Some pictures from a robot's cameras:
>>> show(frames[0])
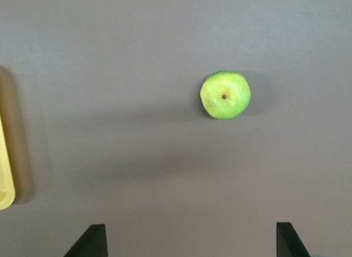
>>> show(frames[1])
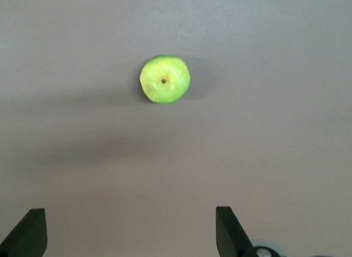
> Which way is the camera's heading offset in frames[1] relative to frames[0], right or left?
right
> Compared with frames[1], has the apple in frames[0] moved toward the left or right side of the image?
right
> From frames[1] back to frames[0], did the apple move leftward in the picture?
no
